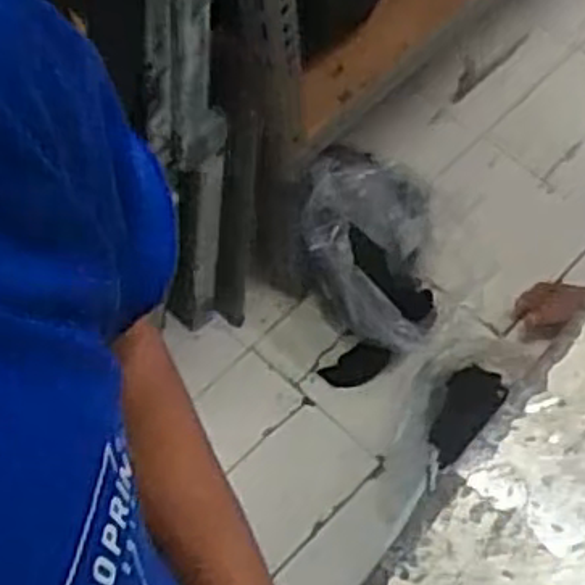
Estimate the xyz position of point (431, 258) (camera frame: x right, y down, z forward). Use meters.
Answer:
(0.221, -0.054, 1.499)

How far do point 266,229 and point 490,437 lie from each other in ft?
2.69

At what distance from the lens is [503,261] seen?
161.8cm

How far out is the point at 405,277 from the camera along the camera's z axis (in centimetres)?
152.9

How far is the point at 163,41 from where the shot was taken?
1.01 metres

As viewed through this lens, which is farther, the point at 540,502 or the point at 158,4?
the point at 158,4

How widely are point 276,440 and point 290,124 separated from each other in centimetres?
52.8

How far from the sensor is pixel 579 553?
2.096 ft

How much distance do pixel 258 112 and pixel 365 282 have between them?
0.28 metres

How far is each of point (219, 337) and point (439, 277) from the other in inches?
14.52

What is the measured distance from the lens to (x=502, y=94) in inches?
69.40

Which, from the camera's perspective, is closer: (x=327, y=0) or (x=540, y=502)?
(x=540, y=502)

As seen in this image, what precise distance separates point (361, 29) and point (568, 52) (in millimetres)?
673

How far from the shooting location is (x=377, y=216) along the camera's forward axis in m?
1.50

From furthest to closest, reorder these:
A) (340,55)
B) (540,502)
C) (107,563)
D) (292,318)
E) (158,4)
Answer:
(292,318), (340,55), (158,4), (540,502), (107,563)

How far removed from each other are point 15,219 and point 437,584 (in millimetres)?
468

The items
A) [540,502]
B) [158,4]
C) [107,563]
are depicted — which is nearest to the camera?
[107,563]

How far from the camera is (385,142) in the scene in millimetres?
1755

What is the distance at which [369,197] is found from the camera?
149.8 centimetres

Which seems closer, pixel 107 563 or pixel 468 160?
pixel 107 563

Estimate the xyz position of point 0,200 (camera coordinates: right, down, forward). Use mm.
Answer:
(-74, -23, 257)

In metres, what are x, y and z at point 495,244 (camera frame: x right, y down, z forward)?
(0.358, -0.085, 1.650)

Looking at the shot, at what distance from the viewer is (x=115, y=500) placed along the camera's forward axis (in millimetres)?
292
